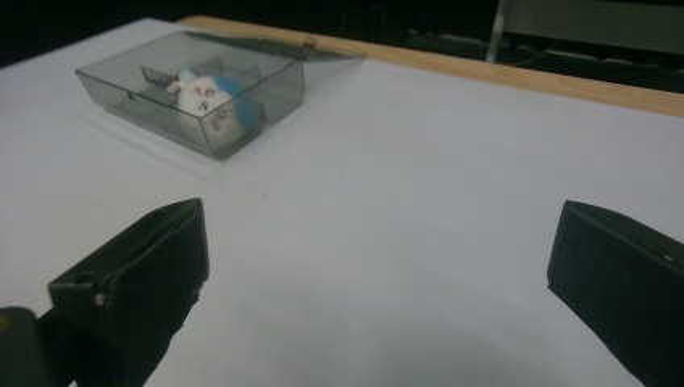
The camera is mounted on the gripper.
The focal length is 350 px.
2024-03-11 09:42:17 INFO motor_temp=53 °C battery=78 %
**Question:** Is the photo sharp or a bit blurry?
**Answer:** The photo is a bit blurry and grainy.

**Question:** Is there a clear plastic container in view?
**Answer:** Yes, there is.

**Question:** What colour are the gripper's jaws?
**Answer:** The gripper's jaws are black.

**Question:** Quick one: the spot at x=108, y=237 nearer the lens than the spot at x=204, y=157?
**Answer:** yes

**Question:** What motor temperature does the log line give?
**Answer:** The log line gives a motor temperature of 53 °C.

**Question:** Can you estimate how far the spot at x=102, y=220 is from the box at x=266, y=84? (Unit: centimetres) Round it. Spell it out.
**Answer:** sixteen centimetres

